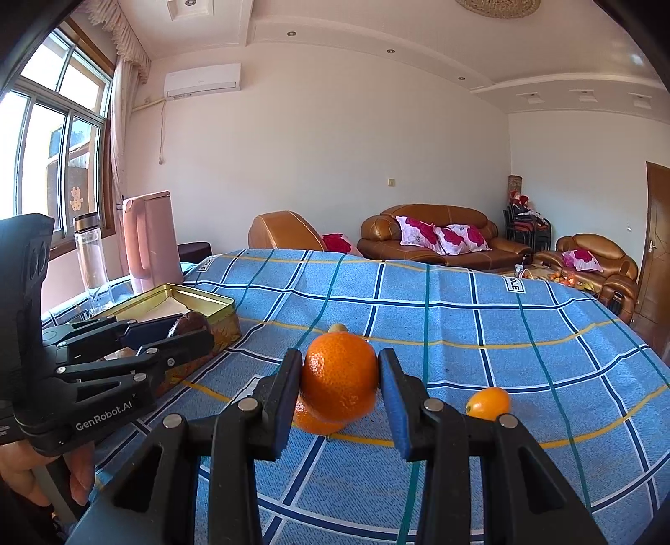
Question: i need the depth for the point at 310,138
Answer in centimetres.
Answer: 233.6

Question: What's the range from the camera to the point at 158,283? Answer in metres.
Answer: 0.465

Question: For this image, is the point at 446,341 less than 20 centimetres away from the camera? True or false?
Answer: False.

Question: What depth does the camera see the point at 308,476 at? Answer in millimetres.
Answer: 148

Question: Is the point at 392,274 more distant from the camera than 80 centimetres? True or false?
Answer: False.

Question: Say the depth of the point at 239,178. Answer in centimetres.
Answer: 223.9

